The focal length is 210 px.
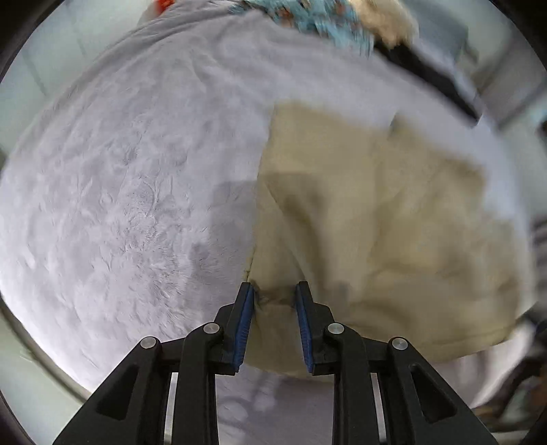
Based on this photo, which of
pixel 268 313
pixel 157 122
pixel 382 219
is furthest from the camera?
pixel 157 122

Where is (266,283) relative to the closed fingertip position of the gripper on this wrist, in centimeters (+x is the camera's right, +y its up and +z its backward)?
(-0.5, 0.0, -1.2)

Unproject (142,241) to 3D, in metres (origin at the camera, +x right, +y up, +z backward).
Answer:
(-0.132, -0.009, -0.182)

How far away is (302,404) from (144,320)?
0.165 metres

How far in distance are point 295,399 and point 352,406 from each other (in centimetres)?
14.7

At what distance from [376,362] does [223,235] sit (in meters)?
0.171

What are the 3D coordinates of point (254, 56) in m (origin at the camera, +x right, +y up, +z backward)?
(-0.040, 0.364, -0.325)

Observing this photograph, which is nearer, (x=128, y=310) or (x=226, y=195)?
(x=128, y=310)

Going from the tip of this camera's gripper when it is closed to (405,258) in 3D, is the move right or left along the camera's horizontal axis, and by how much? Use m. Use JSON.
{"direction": "right", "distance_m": 0.131}

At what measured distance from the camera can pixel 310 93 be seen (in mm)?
301

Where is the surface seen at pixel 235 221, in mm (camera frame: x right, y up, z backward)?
(-39, 11, -210)

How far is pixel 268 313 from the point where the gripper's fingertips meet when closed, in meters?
0.023

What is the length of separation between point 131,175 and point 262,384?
266mm

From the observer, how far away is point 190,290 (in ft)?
0.575

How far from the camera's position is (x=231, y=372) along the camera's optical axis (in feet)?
0.223

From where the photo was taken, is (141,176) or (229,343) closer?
(229,343)

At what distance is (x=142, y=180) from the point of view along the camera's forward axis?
20.7 centimetres

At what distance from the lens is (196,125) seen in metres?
0.243

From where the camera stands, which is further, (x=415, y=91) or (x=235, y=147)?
(x=415, y=91)

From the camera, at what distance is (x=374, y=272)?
177 mm

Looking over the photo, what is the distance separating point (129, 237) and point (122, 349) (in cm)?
11.4

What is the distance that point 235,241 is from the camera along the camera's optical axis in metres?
0.202

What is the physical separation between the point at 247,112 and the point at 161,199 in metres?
0.167

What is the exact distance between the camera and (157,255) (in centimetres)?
18.0

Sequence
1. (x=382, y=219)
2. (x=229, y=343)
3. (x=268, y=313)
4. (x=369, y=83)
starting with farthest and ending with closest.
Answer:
(x=369, y=83), (x=382, y=219), (x=268, y=313), (x=229, y=343)

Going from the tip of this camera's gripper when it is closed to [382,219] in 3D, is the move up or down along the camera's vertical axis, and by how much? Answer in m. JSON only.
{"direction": "up", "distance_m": 0.048}

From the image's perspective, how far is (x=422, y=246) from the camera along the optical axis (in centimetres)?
18.2
